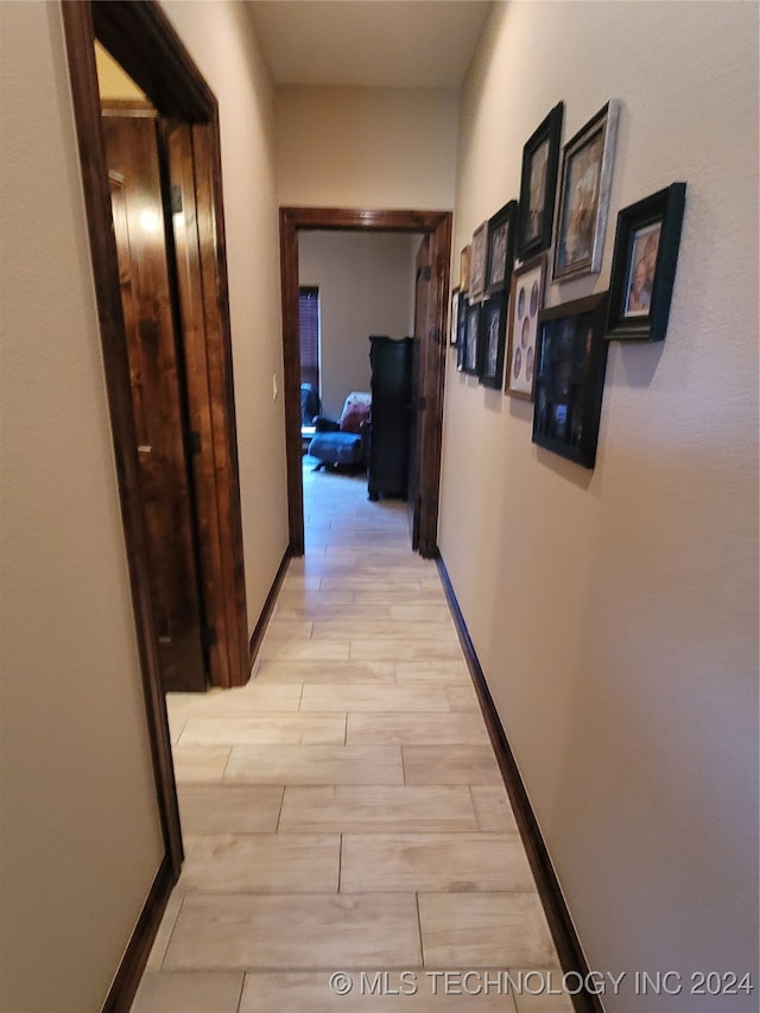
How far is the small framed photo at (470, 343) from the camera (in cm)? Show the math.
Endpoints: (473, 304), (469, 375)
True span ≈ 32.9 cm
Span in pixels = √((473 − 469)² + (375 − 304)²) = 71 px
Focal length ≈ 520 px
Distance from the camera = focal length × true span / span in pixels = 520 × 32.9 / 71 = 241.0 cm
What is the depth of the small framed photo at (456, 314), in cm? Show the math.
Endpoints: (458, 288), (451, 346)
True span ≈ 33.3 cm
Span in pixels = √((458 − 451)² + (346 − 288)²) = 58 px
Distance from the camera = focal length × true span / span in pixels = 520 × 33.3 / 58 = 298.6 cm
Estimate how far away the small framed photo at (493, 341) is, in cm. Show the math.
Endpoints: (496, 292), (491, 389)
True span ≈ 37.5 cm
Span in pixels = √((496 − 491)² + (389 − 292)²) = 97 px
Distance from the camera = focal length × true span / span in pixels = 520 × 37.5 / 97 = 201.0 cm
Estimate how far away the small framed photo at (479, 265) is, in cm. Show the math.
Endpoints: (480, 224), (475, 299)
True span ≈ 32.5 cm
Span in pixels = √((480 − 475)² + (299 − 224)²) = 75 px
Distance from the camera = focal length × true span / span in pixels = 520 × 32.5 / 75 = 225.3 cm
